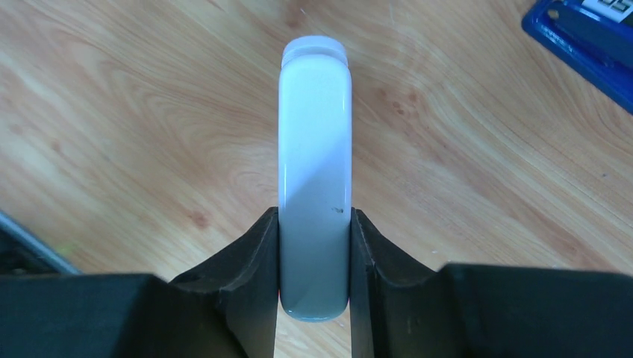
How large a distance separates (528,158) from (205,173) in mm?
217

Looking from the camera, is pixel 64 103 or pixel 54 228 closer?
pixel 64 103

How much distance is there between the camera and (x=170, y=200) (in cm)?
24.7

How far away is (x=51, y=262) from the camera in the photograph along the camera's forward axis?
0.280 meters

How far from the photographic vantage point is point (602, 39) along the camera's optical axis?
0.152m

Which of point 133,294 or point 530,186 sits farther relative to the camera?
point 530,186

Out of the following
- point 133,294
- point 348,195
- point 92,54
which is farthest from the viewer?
point 92,54

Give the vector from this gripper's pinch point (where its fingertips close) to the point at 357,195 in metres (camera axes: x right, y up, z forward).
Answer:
(0.036, 0.005, 0.071)

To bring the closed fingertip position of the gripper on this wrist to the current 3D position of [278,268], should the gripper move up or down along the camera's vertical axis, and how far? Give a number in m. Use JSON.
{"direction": "down", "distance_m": 0.018}

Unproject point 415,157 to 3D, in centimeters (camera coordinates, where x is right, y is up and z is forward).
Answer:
(6.6, 1.3, 20.8)

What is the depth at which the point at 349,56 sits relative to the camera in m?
0.201

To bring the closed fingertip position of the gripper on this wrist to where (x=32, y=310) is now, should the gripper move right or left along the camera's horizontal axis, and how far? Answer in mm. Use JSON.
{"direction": "left", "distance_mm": 22}

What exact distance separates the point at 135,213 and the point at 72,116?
0.089 m

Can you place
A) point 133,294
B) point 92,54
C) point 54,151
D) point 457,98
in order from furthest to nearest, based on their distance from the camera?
point 54,151 > point 92,54 > point 457,98 > point 133,294

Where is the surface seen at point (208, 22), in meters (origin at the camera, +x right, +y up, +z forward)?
(-0.070, 0.103, 0.212)

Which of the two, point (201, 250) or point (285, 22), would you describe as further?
point (201, 250)

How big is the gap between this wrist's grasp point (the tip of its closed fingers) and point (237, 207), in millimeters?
103

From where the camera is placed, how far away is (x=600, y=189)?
19.3 centimetres

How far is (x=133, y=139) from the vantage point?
241 millimetres

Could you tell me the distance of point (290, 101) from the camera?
0.117m

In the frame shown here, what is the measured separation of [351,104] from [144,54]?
0.180m

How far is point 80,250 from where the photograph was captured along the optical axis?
0.274m

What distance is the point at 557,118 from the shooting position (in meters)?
0.189

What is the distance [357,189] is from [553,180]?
0.121 m

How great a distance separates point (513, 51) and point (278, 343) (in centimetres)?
26.5

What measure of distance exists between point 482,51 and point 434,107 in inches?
1.63

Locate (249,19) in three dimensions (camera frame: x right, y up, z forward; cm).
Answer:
(-4.1, 10.2, 20.7)
